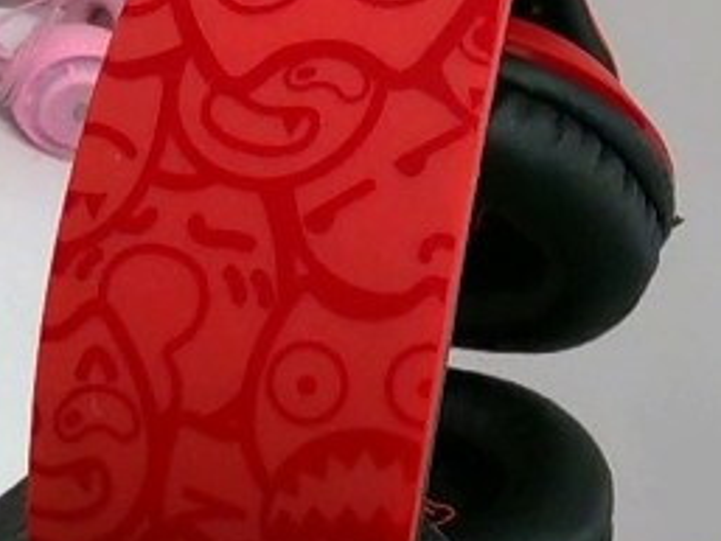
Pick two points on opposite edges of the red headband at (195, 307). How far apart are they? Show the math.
Real size ~ 3.7 cm
Endpoints: (52, 282), (445, 352)
Size in pixels = sqrt((445 - 52)**2 + (352 - 282)**2) = 399 px
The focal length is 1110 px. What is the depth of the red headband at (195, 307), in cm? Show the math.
Distance from the camera = focal length * real size / size in pixels = 1110 * 3.7 / 399 = 10.3 cm
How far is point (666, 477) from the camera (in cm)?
86.0
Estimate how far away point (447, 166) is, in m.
0.094
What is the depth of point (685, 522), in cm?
85.8
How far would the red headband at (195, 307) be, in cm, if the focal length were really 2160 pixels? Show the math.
Distance from the camera = focal length * real size / size in pixels = 2160 * 3.7 / 399 = 20.0 cm
